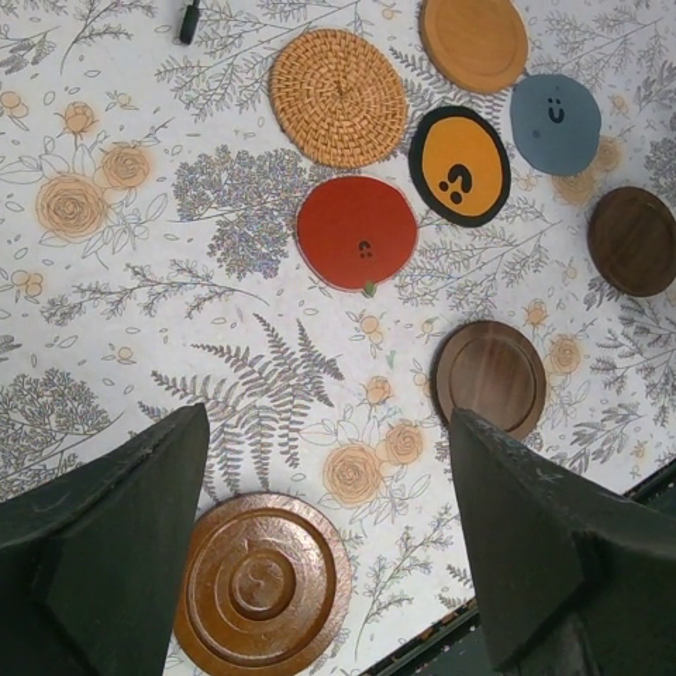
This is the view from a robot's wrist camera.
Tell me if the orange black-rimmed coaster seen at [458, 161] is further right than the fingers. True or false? true
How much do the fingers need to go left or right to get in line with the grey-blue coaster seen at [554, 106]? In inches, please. right 6.9 in
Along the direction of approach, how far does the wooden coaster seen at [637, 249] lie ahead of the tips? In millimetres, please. roughly 285 mm
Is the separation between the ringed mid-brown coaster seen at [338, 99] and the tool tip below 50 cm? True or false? true
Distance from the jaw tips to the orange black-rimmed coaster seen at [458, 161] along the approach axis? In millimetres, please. roughly 305 mm
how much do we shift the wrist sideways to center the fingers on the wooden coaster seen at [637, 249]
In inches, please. right 9.5 in
